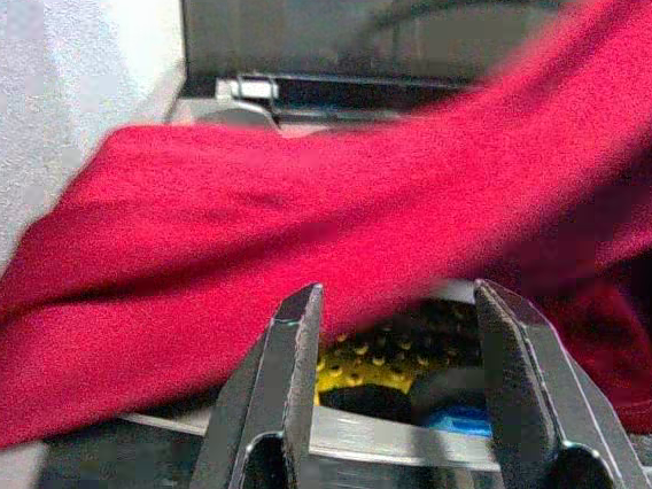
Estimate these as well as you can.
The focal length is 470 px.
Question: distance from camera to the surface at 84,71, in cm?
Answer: About 52.2 centimeters

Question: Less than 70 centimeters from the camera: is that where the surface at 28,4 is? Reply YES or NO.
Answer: YES

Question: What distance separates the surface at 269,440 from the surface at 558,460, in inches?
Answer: About 1.6 inches

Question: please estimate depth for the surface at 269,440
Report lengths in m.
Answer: About 0.067 meters

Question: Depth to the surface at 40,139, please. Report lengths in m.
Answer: About 0.463 meters

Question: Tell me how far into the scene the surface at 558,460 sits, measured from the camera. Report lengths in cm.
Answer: About 6.5 centimeters

